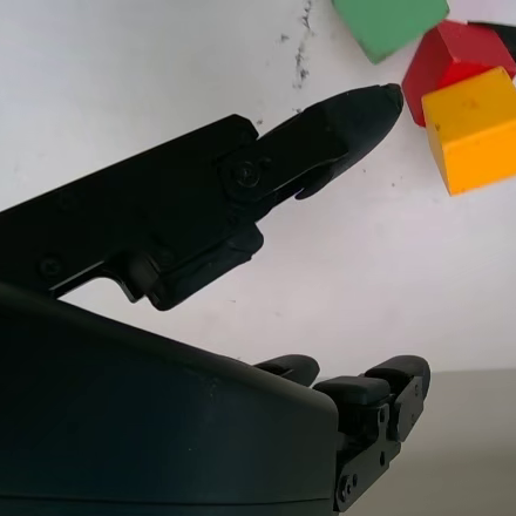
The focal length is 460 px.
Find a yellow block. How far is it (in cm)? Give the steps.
Location: (477, 117)
Endpoints: (462, 82), (499, 179)
Size in the image = √((499 − 462)² + (179 − 82)²) = 104 px
Real size ≈ 6.1 cm
Distance = focal length × real size ÷ size in the image = 460 × 6.1 ÷ 104 = 27.0 cm
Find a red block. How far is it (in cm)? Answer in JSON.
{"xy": [457, 52], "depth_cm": 26.6}
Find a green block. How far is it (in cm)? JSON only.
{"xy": [381, 24], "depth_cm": 23.8}
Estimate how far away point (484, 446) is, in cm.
102.0
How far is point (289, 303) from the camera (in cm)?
56.5
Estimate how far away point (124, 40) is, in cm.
27.8
